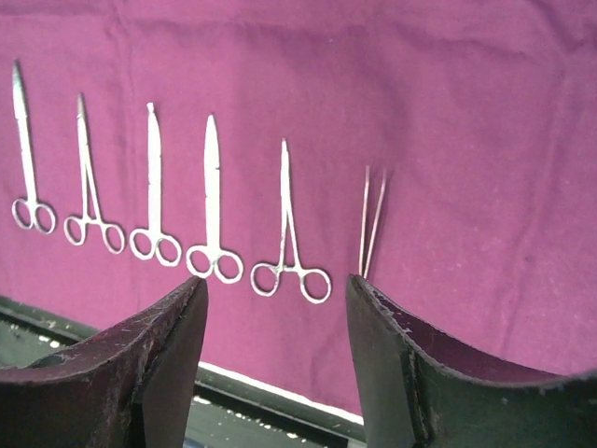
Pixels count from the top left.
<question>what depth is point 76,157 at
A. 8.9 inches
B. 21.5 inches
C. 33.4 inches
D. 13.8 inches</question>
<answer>D.</answer>
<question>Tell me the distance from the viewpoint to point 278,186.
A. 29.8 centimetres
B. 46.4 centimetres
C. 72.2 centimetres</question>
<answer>A.</answer>
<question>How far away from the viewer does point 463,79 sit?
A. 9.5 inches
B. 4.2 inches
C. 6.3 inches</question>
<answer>A.</answer>
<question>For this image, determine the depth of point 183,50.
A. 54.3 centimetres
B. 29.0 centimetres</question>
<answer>B.</answer>
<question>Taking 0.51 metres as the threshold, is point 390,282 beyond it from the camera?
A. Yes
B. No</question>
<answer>B.</answer>
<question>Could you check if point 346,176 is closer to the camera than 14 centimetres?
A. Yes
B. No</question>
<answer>B.</answer>
